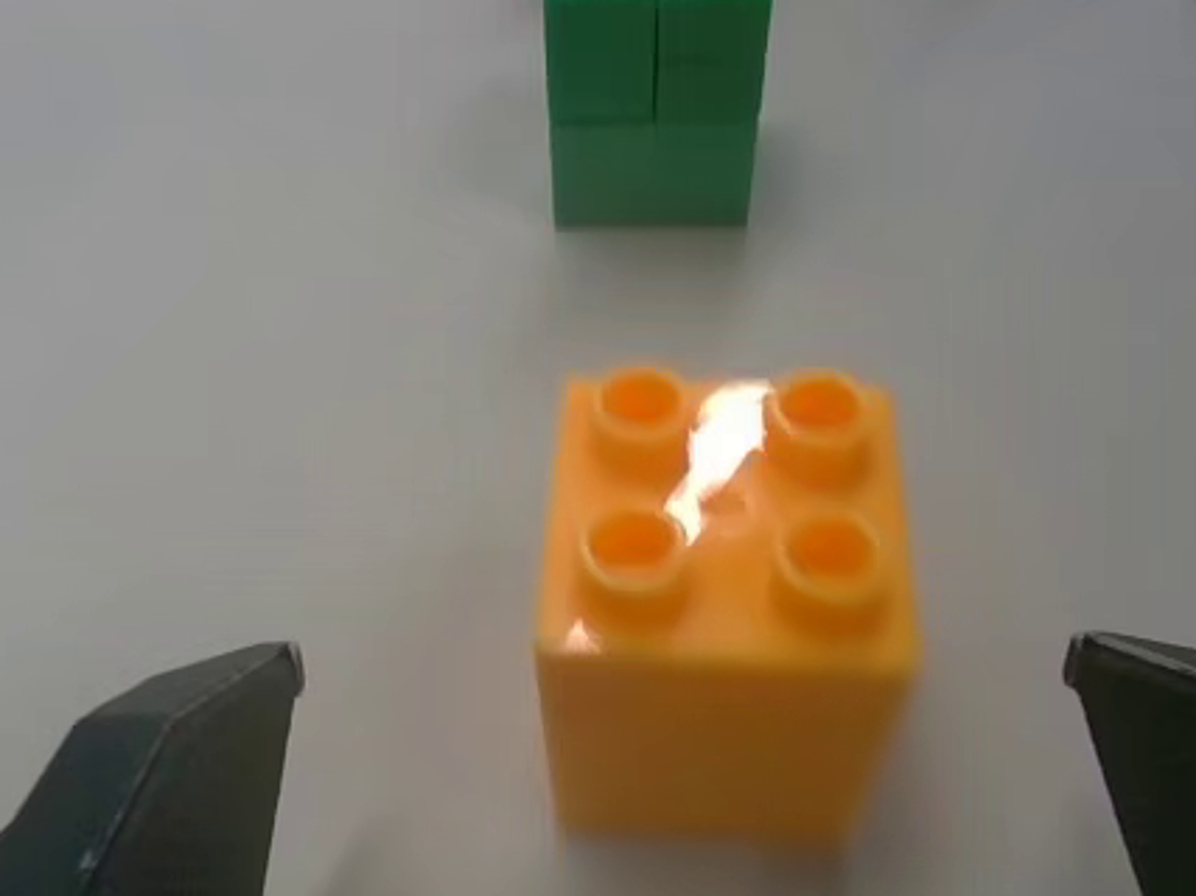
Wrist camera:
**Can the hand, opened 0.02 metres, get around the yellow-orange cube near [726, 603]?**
Nope

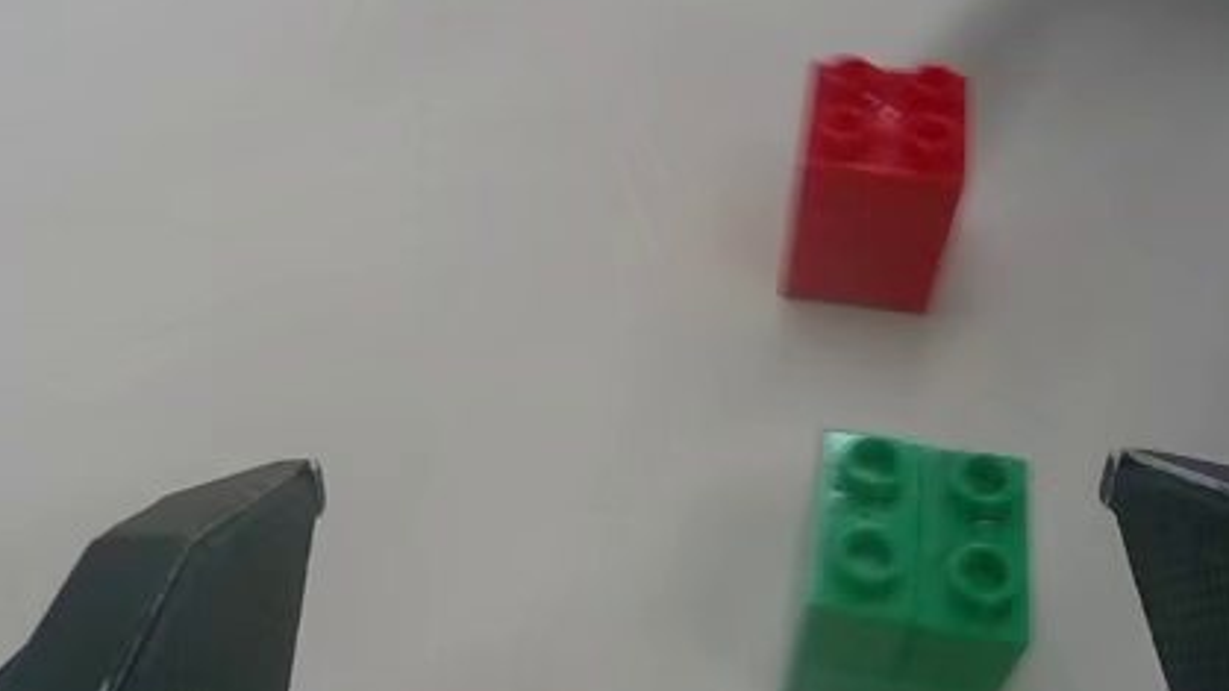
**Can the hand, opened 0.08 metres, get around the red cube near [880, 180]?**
Yep

